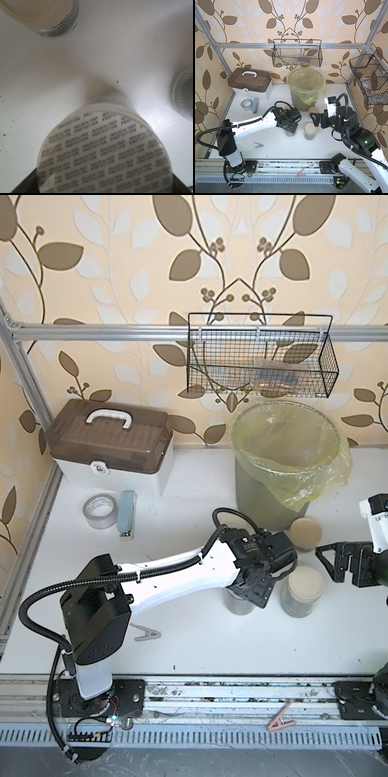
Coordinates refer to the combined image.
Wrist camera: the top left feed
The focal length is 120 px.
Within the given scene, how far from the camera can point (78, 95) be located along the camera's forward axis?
0.210 metres

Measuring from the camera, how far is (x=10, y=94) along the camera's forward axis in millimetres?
222

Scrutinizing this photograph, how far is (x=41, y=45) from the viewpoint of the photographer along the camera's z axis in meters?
0.205

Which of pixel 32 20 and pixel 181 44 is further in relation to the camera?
pixel 181 44

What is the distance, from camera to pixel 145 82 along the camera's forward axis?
0.645 ft

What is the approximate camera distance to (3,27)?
207mm

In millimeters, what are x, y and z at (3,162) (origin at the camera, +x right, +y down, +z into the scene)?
(-183, 122, 243)

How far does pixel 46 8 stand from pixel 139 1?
13.8 cm

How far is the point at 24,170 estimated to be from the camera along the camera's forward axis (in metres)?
0.241

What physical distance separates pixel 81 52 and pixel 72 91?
0.063m

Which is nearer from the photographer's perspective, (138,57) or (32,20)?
(32,20)

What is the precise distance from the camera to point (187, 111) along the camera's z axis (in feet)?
0.513

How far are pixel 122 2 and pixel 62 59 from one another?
121mm

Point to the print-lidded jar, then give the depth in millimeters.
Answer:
(105, 152), 69 millimeters

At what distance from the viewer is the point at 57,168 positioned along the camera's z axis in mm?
72

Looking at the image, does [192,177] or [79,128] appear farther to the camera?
[192,177]

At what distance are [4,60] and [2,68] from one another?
0.015 meters

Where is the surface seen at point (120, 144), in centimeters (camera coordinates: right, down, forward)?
(1.4, 2.6, 6.8)
